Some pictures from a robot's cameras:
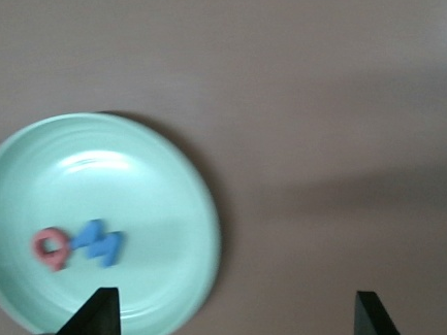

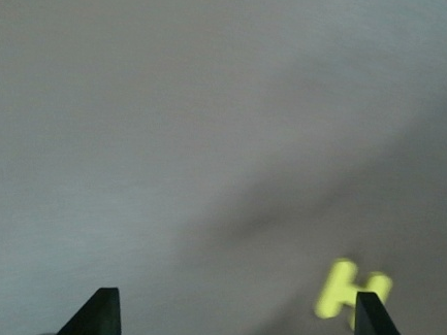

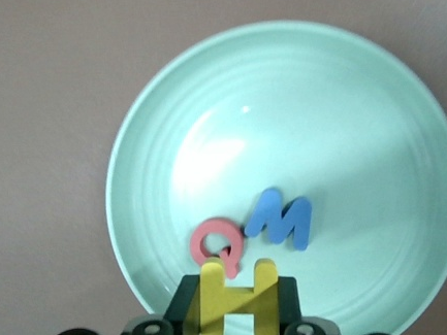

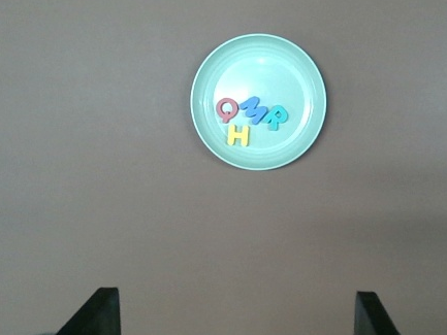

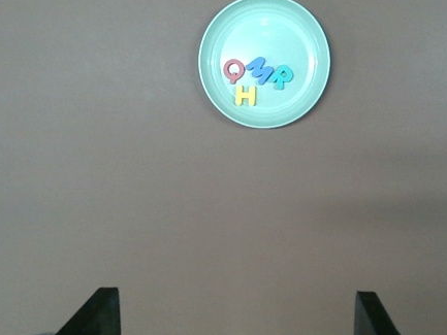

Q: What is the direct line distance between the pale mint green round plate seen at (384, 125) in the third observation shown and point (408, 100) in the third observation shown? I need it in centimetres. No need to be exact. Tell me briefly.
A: 2 centimeters
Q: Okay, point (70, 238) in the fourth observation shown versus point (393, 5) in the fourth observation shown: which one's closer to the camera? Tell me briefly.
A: Point (393, 5) in the fourth observation shown is closest.
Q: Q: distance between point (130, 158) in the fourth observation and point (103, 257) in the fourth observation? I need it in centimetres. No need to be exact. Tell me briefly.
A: Approximately 17 centimeters.
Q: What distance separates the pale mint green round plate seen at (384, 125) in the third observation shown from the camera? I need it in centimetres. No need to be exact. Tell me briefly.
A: It's roughly 22 centimeters from the lens.
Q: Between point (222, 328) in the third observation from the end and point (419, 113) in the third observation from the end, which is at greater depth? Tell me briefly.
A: That's point (419, 113) in the third observation from the end.
